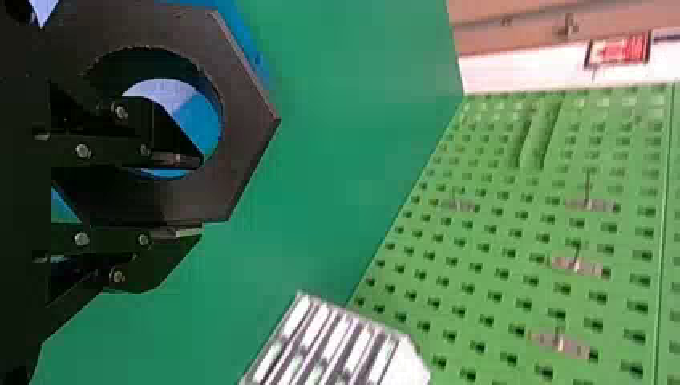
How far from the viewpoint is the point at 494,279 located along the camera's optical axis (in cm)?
65.1

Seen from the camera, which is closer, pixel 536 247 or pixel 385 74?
pixel 536 247

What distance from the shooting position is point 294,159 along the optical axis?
57.6 centimetres

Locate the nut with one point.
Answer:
(246, 119)

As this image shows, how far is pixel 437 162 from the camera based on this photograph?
3.090ft

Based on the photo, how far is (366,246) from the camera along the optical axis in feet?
2.542

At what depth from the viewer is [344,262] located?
2.348 ft

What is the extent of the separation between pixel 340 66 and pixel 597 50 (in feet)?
3.450

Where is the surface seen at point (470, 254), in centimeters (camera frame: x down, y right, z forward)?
(12.0, 26.5, 70.9)

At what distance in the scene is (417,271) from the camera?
2.396 feet

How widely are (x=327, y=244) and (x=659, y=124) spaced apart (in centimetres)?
76.5

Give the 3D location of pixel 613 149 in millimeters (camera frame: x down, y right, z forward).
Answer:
(-100, 591, 745)

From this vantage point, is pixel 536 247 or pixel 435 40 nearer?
pixel 536 247

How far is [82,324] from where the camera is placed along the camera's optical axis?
1.220ft

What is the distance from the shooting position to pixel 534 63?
4.122 ft

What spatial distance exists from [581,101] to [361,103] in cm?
61.6

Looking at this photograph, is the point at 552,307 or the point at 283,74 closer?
the point at 283,74

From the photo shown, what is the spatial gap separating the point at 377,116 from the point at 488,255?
1.200ft
